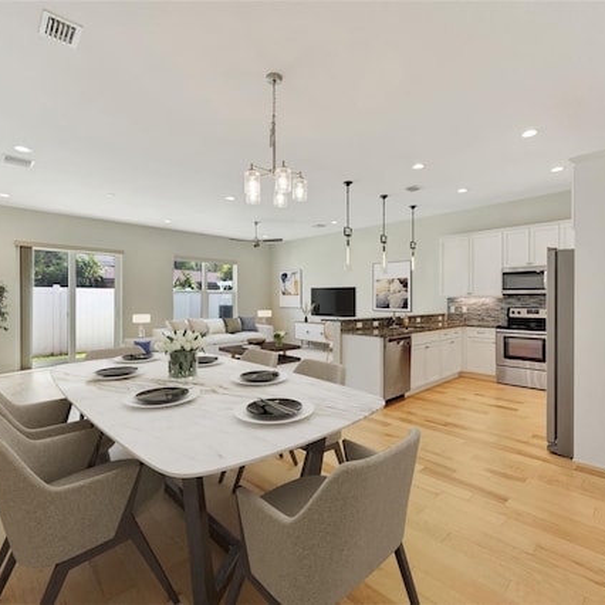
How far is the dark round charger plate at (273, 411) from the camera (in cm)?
157.7
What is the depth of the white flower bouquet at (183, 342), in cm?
218.8
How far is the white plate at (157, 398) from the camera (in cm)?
174.2
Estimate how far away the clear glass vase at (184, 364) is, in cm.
221.3
